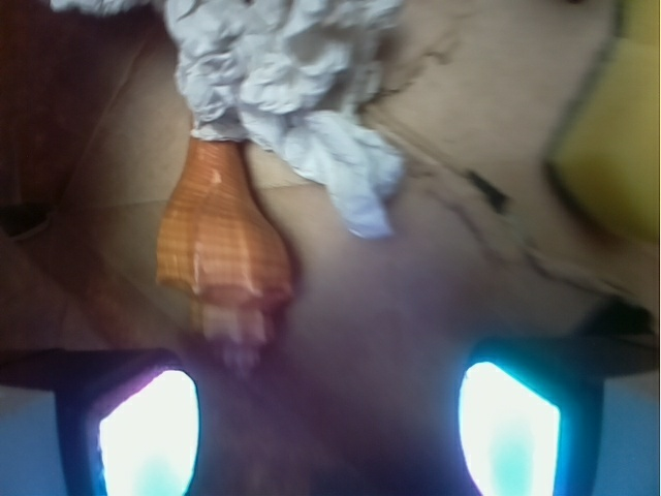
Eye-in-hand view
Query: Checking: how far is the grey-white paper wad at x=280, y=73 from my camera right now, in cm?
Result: approx. 6.5 centimetres
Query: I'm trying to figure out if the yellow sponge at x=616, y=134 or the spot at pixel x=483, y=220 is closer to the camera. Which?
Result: the yellow sponge at x=616, y=134
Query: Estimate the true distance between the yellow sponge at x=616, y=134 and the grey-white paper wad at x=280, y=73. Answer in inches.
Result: approx. 2.6 inches
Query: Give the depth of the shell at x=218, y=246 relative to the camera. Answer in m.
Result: approx. 0.078 metres
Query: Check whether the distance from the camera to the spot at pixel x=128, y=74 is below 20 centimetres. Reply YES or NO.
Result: YES
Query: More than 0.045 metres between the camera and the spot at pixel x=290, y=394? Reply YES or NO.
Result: YES
